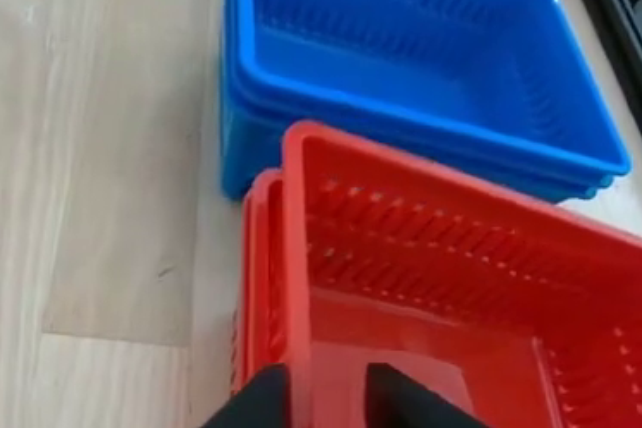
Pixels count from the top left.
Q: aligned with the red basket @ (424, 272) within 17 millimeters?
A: Nope
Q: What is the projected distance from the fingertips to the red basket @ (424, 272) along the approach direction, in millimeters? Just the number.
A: 85
